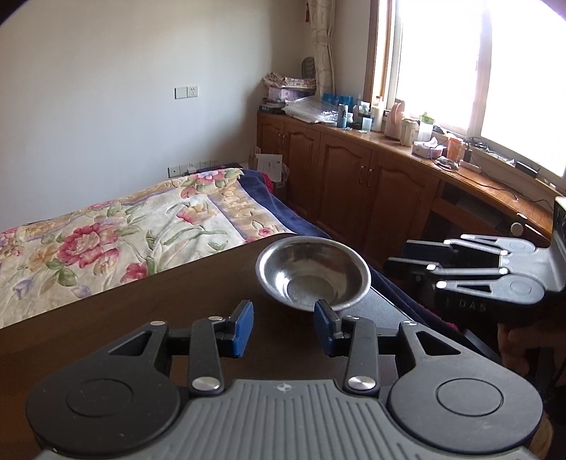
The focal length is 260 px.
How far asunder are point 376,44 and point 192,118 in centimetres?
139.4

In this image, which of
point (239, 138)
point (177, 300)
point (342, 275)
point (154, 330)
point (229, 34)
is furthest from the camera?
point (239, 138)

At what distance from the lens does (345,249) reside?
0.34 metres

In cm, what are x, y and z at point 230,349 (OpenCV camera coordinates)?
(-2.2, 4.0, 9.7)

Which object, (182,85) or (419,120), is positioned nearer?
(419,120)

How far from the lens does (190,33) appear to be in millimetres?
1294

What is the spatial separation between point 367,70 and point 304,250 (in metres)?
1.67

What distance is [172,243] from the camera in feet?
2.69

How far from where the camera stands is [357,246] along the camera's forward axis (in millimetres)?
1500

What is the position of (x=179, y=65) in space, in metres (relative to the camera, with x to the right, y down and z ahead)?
(-0.742, -1.263, 1.406)

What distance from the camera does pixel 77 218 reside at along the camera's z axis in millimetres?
889

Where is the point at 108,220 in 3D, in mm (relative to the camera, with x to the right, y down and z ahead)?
(-731, -109, 901)

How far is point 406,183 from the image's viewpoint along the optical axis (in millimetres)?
1105

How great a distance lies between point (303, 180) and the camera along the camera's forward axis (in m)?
1.75

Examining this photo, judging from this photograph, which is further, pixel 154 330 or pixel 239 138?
pixel 239 138

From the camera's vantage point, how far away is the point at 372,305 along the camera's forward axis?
0.31 meters

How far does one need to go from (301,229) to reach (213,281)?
26.54 inches

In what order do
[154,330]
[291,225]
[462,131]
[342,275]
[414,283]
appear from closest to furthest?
[154,330] → [414,283] → [342,275] → [291,225] → [462,131]

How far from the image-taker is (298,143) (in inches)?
65.73

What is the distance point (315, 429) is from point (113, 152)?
198.9cm

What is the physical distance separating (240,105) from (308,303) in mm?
1975

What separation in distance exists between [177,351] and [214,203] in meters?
1.02

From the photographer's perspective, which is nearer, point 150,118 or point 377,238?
point 377,238
